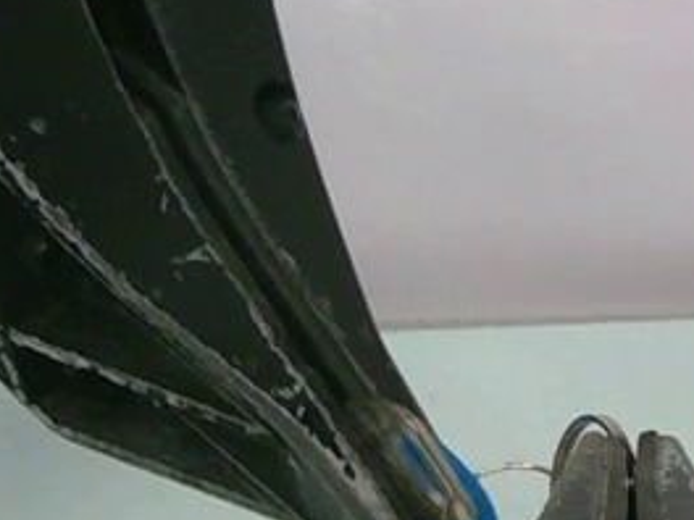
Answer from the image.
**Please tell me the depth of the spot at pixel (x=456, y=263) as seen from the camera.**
approximately 0.862 m

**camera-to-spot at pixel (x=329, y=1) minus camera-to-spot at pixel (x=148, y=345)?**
approximately 0.530 m

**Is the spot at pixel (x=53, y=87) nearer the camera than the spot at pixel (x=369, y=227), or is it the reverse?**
the spot at pixel (x=53, y=87)

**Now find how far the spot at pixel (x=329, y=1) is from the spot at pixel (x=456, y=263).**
approximately 0.230 m

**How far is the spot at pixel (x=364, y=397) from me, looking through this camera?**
approximately 0.179 m

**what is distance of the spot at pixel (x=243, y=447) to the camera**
approximately 0.195 m

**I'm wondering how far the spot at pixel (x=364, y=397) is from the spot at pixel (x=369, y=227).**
approximately 0.648 m

